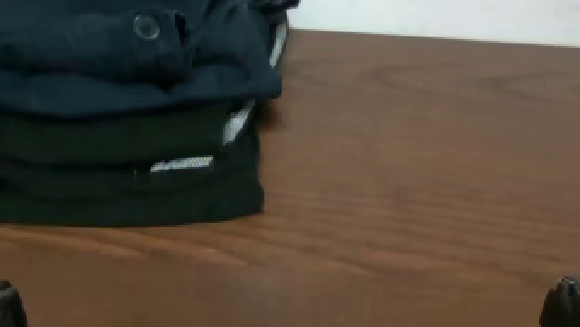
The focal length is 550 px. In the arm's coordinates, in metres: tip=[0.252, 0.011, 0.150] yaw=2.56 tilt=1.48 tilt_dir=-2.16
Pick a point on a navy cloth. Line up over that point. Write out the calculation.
Navy cloth: at (102, 36)
Going straight down, the gripper lands: below the picture
Error right in the picture ≈ -0.117 m
Error up in the picture ≈ 0.271 m
Picture right, in the arm's axes = (cos(yaw), sin(yaw)) = (cos(2.56), sin(2.56)) = (-0.836, 0.549)
Picture up, in the arm's axes = (-sin(yaw), cos(yaw)) = (-0.549, -0.836)
Move = error right * picture right + error up * picture up = -0.117 * (-0.836, 0.549) + 0.271 * (-0.549, -0.836) = (-0.051, -0.291) m
Goal = tip + move = (0.252, 0.011) + (-0.051, -0.291) = (0.201, -0.280) m
Distance to move = sqrt((-0.051)^2 + (-0.291)^2) = 0.295 m
Lined up to begin with (within 0.02 m)? 0.295 >= 0.02, so no
